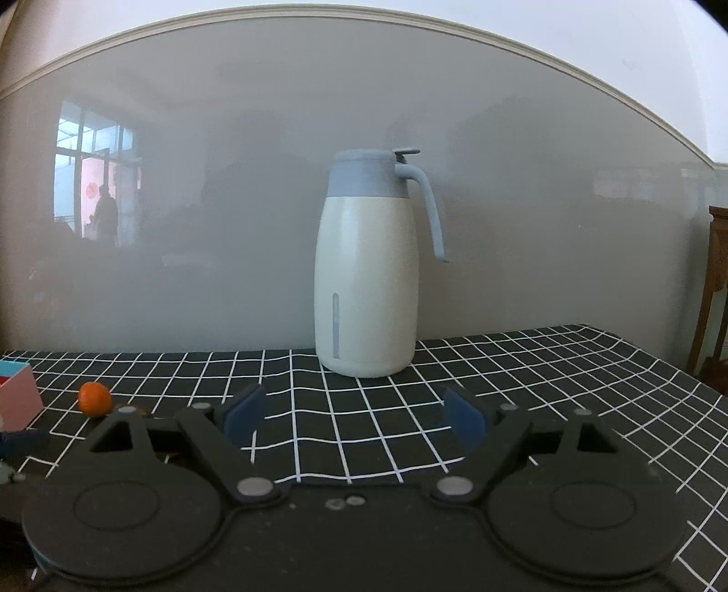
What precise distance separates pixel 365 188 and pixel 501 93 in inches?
14.26

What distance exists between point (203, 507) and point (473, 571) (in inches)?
1.76

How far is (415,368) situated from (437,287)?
156mm

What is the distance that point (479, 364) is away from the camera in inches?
17.18

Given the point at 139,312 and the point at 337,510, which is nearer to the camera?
the point at 337,510

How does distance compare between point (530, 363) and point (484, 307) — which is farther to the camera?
point (484, 307)

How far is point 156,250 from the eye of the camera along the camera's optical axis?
43.5cm

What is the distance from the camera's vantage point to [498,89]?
460 millimetres

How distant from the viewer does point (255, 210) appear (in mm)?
450

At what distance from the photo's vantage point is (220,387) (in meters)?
0.366

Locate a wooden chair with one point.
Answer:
[716,254]

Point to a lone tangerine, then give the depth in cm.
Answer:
(94, 400), 26.0 cm

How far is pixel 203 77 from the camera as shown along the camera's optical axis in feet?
1.254

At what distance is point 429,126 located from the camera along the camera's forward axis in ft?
1.513

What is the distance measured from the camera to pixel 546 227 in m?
0.536

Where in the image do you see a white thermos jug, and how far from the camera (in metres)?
(369, 283), 0.368 metres

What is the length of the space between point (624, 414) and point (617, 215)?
20.01 inches

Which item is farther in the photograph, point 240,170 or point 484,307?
point 484,307

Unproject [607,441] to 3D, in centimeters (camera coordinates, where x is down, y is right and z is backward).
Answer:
(3.3, 6.4, -6.5)

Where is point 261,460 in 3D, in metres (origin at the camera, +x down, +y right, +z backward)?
(0.122, -0.079, -0.253)
